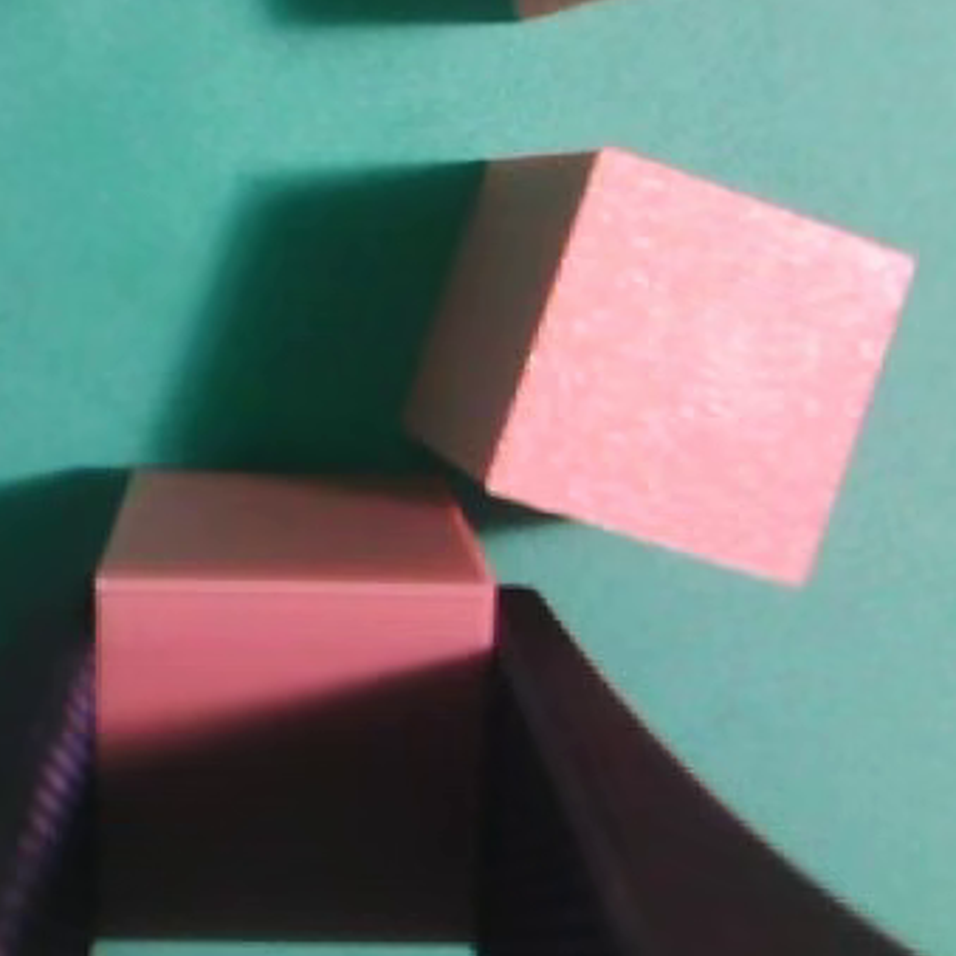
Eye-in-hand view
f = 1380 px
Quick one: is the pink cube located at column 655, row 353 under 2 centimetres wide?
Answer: No.
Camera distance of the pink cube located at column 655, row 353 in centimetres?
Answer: The pink cube located at column 655, row 353 sits about 11.5 centimetres away.
